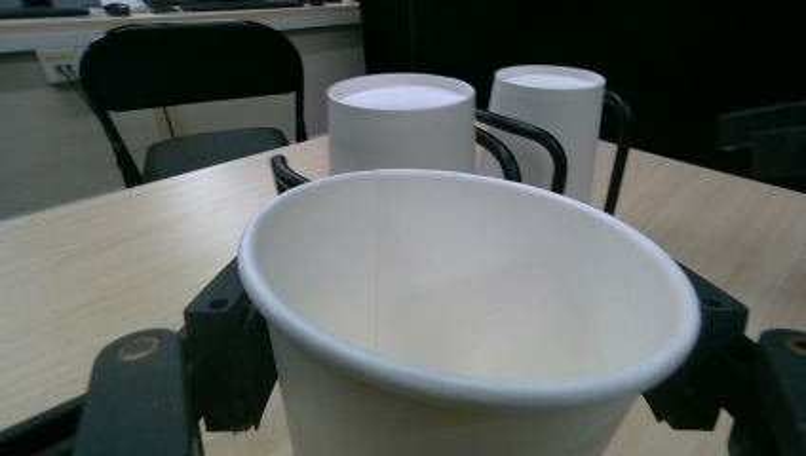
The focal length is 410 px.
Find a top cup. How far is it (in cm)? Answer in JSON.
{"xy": [402, 114], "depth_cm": 13.2}
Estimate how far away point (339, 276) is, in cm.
9.3
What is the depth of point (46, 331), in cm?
25.8
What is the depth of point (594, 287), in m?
0.084
